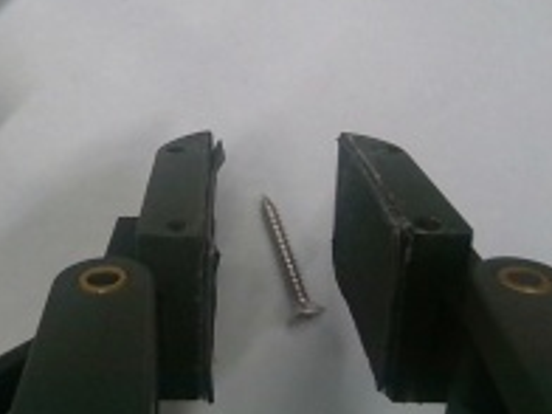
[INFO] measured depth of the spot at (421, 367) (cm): 8
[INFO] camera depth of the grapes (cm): Not in view
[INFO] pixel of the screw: (288, 257)
